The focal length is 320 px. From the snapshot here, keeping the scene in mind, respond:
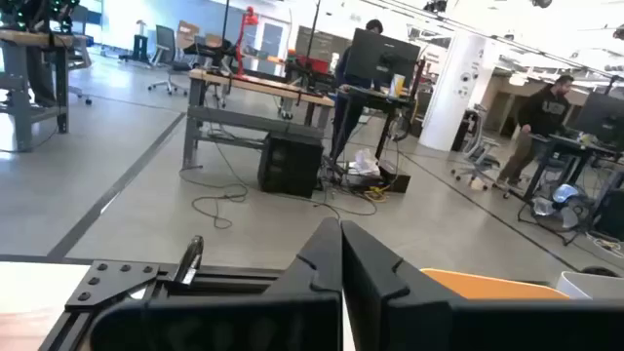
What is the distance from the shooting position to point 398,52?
314.8cm

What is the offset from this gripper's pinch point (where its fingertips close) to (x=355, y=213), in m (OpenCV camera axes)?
(0.359, 0.287, 2.746)

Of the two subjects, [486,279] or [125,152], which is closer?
[486,279]

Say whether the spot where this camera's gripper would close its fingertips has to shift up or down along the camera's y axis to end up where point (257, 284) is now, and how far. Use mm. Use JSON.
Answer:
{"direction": "down", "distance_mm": 99}

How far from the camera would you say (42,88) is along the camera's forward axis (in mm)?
2680

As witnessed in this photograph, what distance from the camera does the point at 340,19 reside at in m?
4.943

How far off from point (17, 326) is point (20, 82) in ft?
9.672

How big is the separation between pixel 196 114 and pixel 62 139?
1254 millimetres

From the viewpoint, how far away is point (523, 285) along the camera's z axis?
13.15 inches

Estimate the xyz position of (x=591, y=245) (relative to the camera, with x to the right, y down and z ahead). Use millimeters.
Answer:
(3175, 757, 3579)

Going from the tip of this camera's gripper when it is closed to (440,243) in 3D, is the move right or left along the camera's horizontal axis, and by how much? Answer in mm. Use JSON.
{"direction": "right", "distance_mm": 1067}

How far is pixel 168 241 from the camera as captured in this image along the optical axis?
1.841 metres

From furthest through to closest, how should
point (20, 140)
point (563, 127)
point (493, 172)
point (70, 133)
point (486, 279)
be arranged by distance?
1. point (493, 172)
2. point (563, 127)
3. point (70, 133)
4. point (20, 140)
5. point (486, 279)

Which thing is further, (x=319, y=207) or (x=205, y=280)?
(x=319, y=207)

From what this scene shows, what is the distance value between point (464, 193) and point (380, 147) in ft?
4.622

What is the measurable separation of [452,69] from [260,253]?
4.876 metres

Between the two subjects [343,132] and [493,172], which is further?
[493,172]

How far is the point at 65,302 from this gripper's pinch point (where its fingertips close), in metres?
0.316

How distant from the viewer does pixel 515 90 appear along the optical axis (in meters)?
5.678

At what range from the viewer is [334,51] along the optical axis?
4.648m

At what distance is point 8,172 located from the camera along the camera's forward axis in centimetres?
213.8

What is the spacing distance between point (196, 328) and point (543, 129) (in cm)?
484.6

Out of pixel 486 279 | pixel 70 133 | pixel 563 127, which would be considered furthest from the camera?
pixel 563 127

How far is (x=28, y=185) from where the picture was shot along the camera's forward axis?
6.714 feet

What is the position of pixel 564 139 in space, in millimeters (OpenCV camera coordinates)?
(2942, -463, 3680)

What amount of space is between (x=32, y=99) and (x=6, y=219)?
4.894 feet

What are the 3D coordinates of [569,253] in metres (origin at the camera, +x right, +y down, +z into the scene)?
(2.655, 0.768, 3.243)
